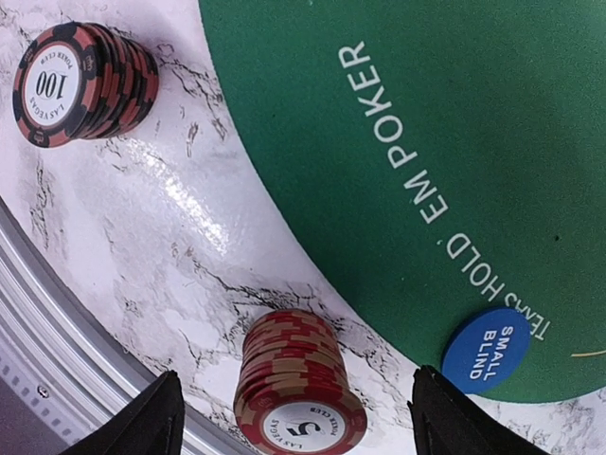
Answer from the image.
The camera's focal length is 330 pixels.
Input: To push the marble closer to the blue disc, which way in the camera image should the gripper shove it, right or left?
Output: Right
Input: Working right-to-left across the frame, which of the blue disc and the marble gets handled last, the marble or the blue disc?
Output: The marble
